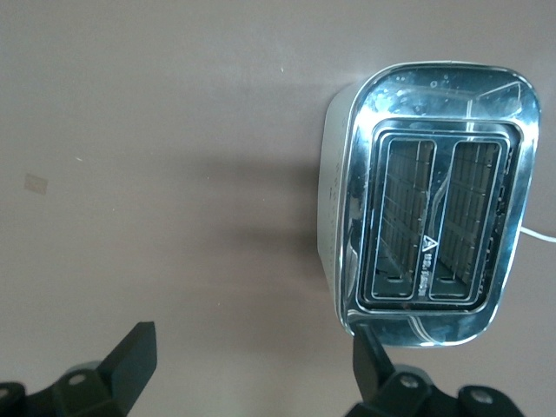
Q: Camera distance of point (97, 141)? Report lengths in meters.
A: 0.440 meters
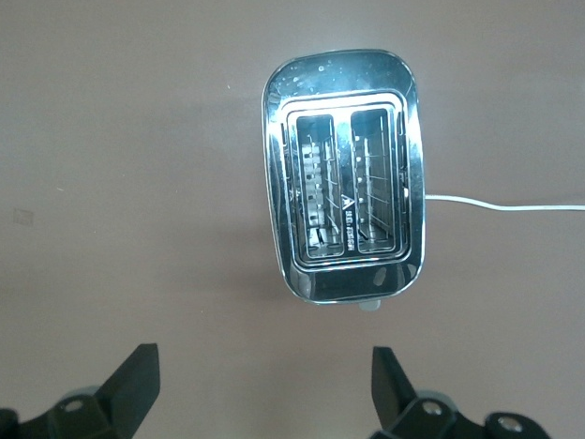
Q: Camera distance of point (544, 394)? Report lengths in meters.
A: 0.597 meters
